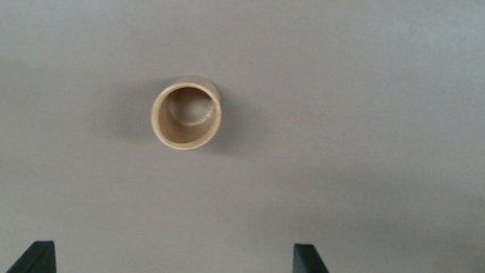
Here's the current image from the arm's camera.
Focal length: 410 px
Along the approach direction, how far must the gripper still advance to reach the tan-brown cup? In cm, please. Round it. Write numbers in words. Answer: forty-three centimetres
